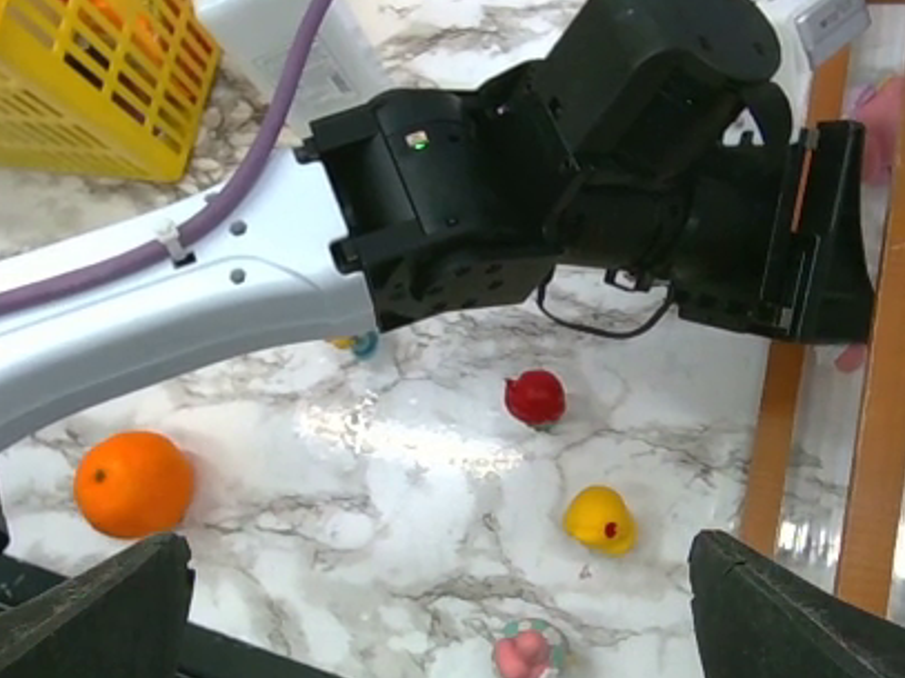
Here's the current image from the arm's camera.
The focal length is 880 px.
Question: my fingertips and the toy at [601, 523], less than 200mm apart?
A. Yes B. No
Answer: B

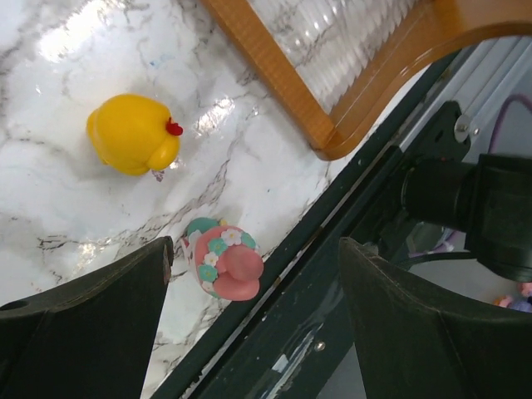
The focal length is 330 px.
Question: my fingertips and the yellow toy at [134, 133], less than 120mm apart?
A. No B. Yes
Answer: B

